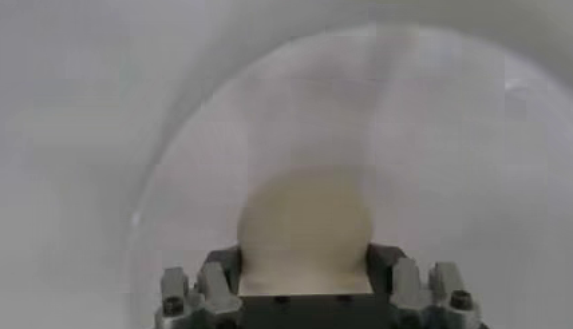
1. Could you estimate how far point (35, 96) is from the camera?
281 mm
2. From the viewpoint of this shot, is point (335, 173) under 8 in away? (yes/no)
No
